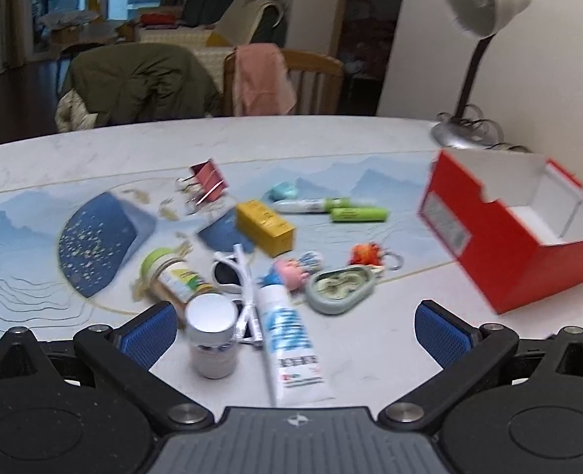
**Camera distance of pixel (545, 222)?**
56.8 cm.

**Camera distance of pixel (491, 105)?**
91.5 cm.

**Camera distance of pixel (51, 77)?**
306.3 cm.

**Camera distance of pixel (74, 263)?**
36.6 cm.

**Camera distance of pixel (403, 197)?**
56.4 cm.

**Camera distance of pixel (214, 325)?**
25.5 cm.

